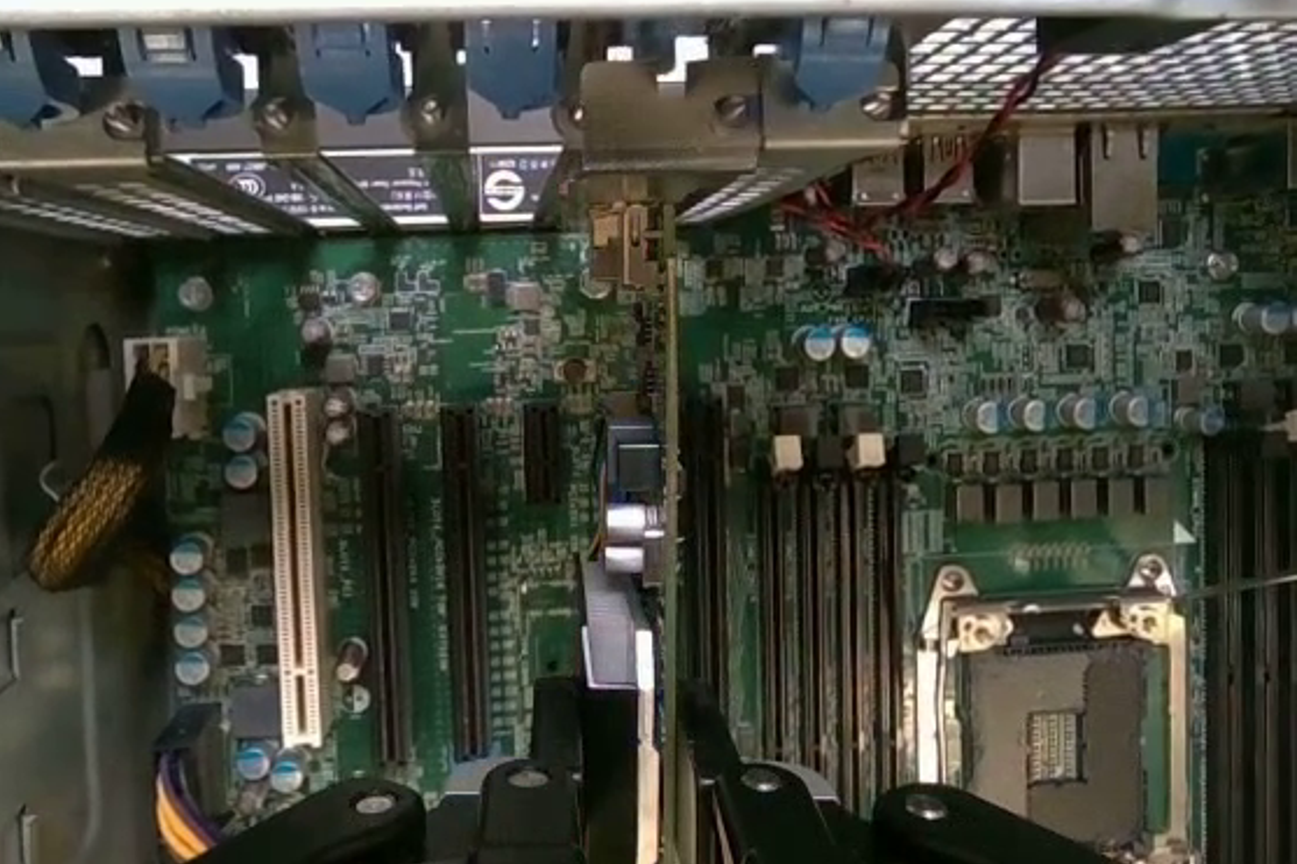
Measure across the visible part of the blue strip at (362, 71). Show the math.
True size: about 1.2 cm
Opposite edges: (302, 78), (402, 67)
Apparent size = sqrt((402 - 302)^2 + (78 - 67)^2) = 101 px
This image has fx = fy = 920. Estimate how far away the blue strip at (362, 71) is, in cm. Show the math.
Distance = focal length * true size / apparent size = 920 * 1.2 / 101 = 10.9 cm
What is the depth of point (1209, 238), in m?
0.24
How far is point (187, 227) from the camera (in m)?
0.20
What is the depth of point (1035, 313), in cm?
24.1
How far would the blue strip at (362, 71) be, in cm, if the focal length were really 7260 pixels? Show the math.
Distance = focal length * true size / apparent size = 7260 * 1.2 / 101 = 86.3 cm
